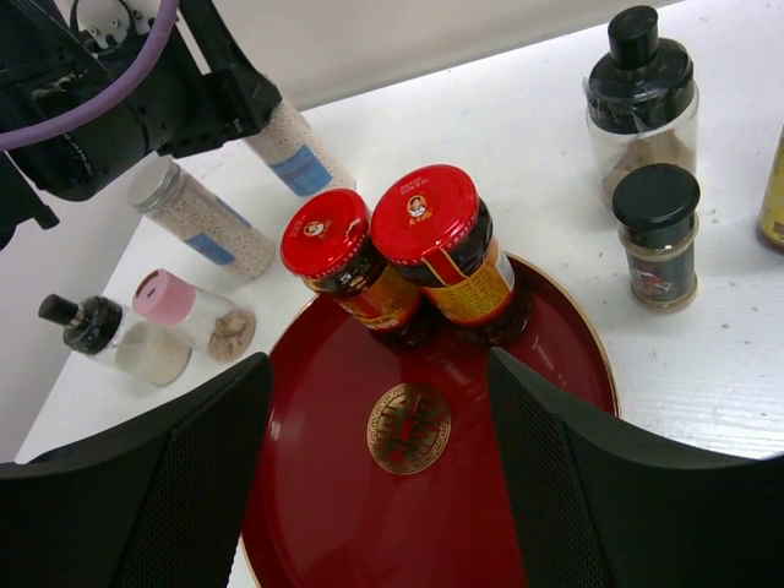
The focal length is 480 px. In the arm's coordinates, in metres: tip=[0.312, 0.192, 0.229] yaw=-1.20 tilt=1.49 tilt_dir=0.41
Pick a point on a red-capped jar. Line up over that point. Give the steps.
Red-capped jar: at (431, 229)
Spot straight below the gripper: (548, 494)
Gap right in the picture ≈ -0.005 m
Gap up in the picture ≈ 0.110 m
Picture right, in the arm's axes = (cos(yaw), sin(yaw)) = (cos(-1.20), sin(-1.20)) = (0.362, -0.932)
Picture up, in the arm's axes = (-sin(yaw), cos(yaw)) = (0.932, 0.362)
Move = gap right × picture right + gap up × picture up = -0.005 × (0.362, -0.932) + 0.110 × (0.932, 0.362) = (0.101, 0.044) m
Target = tip + move = (0.312, 0.192) + (0.101, 0.044) = (0.413, 0.236) m
Distance to move = √(0.101² + 0.044²) = 0.110 m
Lined up before moving (within 0.02 m)? 0.110 ≥ 0.02, so no
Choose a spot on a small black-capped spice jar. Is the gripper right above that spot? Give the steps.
Small black-capped spice jar: at (657, 199)
Spot straight below the gripper: (548, 494)
Gap right in the picture ≈ 0.104 m
Gap up in the picture ≈ 0.109 m
Picture right, in the arm's axes = (cos(yaw), sin(yaw)) = (cos(-1.20), sin(-1.20)) = (0.362, -0.932)
Picture up, in the arm's axes = (-sin(yaw), cos(yaw)) = (0.932, 0.362)
Move = gap right × picture right + gap up × picture up = 0.104 × (0.362, -0.932) + 0.109 × (0.932, 0.362) = (0.139, -0.057) m
Target = tip + move = (0.312, 0.192) + (0.139, -0.057) = (0.451, 0.135) m
Distance to move = √(0.139² + (-0.057)²) = 0.150 m
Lined up (within 0.02 m)? 0.150 ≥ 0.02, so no
